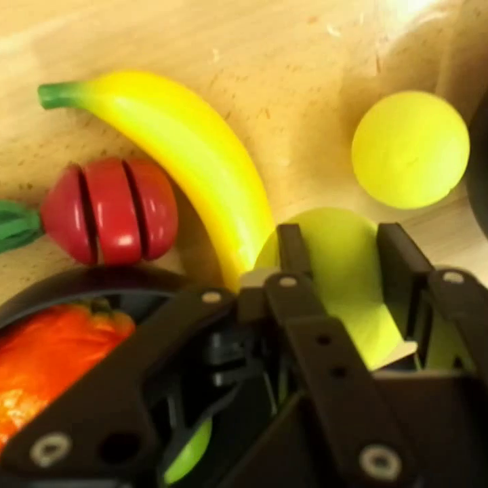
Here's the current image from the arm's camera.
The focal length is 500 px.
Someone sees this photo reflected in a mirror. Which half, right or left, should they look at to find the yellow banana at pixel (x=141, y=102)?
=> right
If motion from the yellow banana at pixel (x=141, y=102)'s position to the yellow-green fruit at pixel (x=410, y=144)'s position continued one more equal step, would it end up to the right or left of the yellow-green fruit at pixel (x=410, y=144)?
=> right
